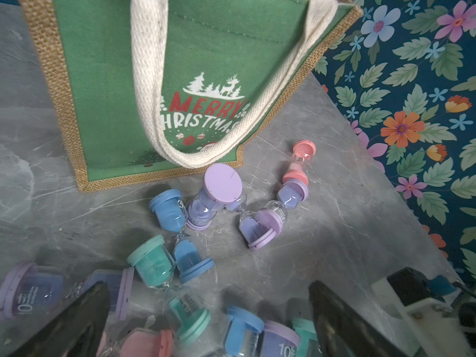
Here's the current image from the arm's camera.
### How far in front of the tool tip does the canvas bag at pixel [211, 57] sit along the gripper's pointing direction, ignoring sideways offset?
109 mm along the approach axis.

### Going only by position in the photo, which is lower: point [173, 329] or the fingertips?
In the photo, point [173, 329] appears lower than the fingertips.

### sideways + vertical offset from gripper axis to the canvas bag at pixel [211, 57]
Move the gripper 1 mm left and 93 mm up.

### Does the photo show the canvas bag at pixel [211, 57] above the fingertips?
Yes.

